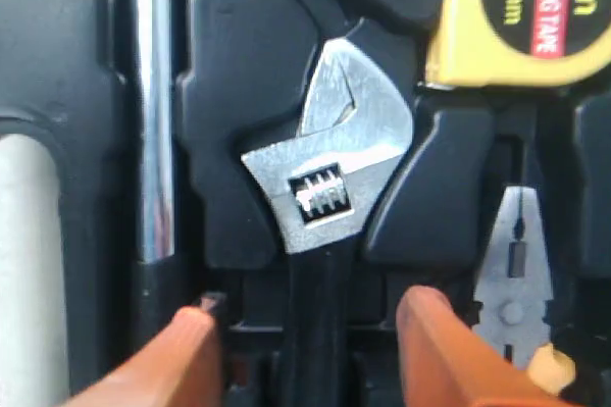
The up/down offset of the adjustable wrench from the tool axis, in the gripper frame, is one inch up.
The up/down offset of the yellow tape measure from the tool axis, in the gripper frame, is three inches up.
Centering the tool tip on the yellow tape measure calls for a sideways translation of two inches right.
